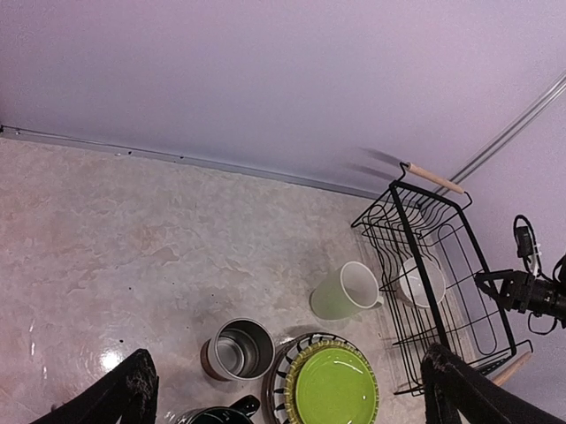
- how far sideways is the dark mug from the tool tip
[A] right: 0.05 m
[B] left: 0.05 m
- B
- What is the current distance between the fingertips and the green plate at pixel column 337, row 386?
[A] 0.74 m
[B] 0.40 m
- B
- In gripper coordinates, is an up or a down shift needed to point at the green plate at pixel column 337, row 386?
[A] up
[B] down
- B
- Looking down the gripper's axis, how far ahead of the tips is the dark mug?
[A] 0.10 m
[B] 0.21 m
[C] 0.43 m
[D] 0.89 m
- A
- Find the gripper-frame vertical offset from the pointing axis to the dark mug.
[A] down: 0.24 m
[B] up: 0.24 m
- A
